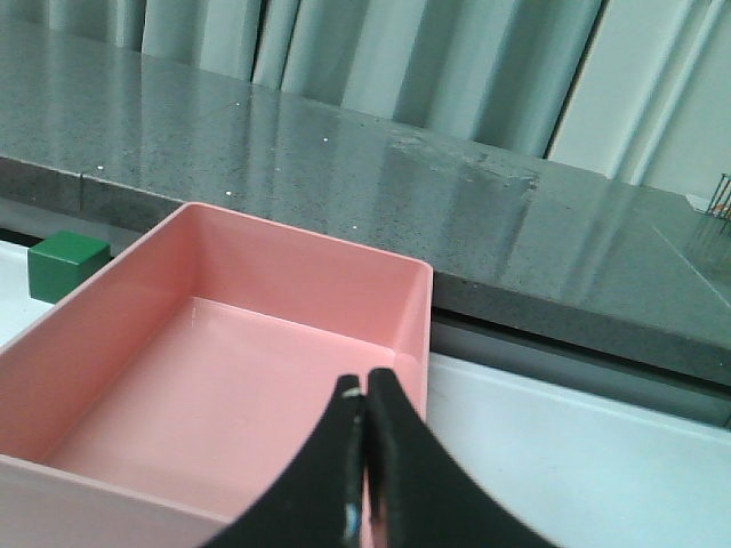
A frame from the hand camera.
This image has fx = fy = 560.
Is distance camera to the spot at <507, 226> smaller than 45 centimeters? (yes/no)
no
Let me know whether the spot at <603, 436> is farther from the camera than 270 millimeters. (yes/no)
yes
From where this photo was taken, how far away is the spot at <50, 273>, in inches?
20 inches
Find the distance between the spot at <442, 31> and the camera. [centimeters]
109 centimeters
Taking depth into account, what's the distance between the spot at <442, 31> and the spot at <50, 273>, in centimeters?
86 centimeters
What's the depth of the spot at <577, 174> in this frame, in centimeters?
104 centimeters
